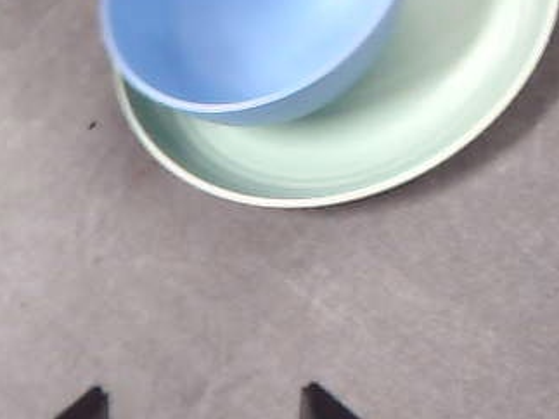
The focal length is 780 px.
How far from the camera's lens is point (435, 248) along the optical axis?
12.67 inches

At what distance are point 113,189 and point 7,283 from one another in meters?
0.070

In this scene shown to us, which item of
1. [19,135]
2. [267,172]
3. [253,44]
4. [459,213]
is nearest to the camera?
[459,213]

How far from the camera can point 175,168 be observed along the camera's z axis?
342mm

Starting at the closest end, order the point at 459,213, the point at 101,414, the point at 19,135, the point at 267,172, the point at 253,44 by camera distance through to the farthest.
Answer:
the point at 101,414 → the point at 459,213 → the point at 267,172 → the point at 253,44 → the point at 19,135

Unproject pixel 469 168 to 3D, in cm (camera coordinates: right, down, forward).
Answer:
(7.7, -1.7, 33.1)

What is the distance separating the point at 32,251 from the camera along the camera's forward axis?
1.229 feet

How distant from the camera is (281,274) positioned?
1.104 feet

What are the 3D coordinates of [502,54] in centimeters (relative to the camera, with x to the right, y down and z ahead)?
(9.1, -6.4, 33.5)

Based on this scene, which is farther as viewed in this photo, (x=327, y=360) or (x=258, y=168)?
(x=258, y=168)

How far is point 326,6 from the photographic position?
369 mm

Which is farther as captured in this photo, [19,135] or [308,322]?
[19,135]

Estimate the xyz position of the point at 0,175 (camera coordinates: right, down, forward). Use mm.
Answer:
(-146, -18, 398)

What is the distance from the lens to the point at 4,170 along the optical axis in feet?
1.306

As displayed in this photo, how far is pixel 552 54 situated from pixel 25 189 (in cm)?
25.4

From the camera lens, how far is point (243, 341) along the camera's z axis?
0.329 meters

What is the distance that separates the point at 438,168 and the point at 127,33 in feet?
0.483

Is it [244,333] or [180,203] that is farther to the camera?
[180,203]

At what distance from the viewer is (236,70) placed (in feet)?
1.209

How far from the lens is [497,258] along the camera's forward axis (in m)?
0.313

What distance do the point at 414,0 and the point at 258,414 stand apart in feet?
0.650

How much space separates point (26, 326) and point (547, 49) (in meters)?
0.262

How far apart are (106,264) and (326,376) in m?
0.118
